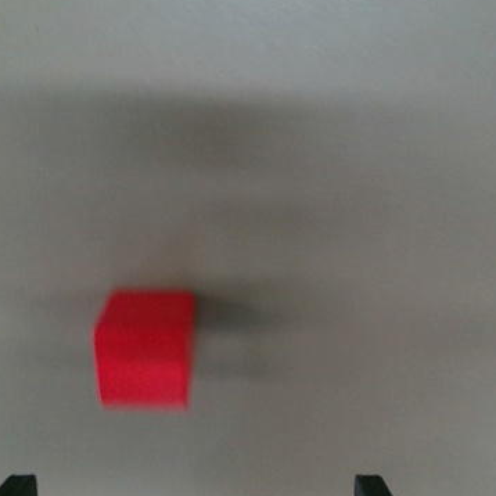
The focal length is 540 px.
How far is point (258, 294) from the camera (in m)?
0.315
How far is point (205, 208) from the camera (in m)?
0.293
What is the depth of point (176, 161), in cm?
28.1
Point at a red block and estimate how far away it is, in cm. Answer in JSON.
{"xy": [147, 348], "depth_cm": 27.6}
